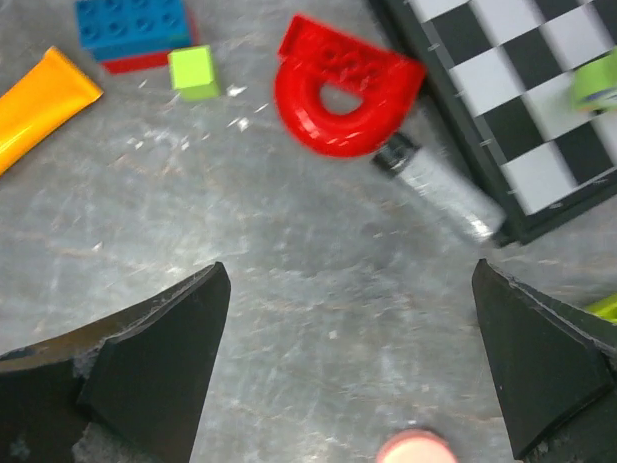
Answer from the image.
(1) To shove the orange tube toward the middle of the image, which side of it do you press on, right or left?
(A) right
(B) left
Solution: (B)
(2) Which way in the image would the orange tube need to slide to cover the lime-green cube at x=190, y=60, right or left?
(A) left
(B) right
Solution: (B)
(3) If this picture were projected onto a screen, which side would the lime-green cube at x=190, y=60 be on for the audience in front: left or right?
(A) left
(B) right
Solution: (A)
